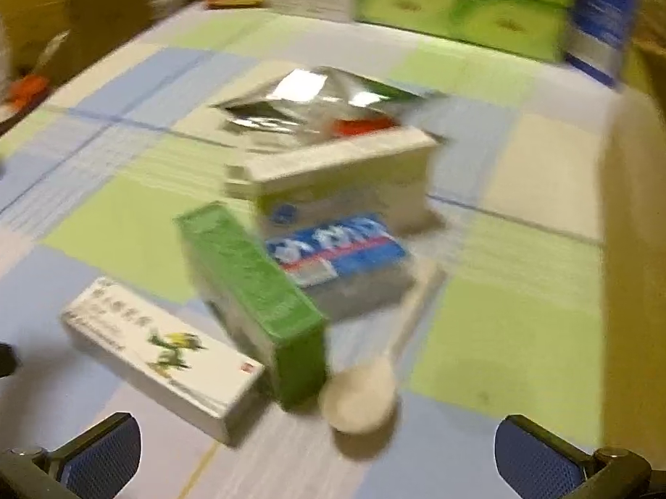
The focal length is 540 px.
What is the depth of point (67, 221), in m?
0.401
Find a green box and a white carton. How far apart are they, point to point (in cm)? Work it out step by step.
Green box: at (261, 305), depth ≈ 26.0 cm
White carton: at (188, 371), depth ≈ 27.0 cm
Gap across the image ≈ 5.1 cm
Depth gap = 27.0 - 26.0 = 1.0 cm
Distance = sqrt(gap across the image^2 + depth gap^2) = sqrt(5.1^2 + 1.0^2) = 5.2 cm
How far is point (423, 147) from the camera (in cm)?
33.9
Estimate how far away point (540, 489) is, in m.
0.110
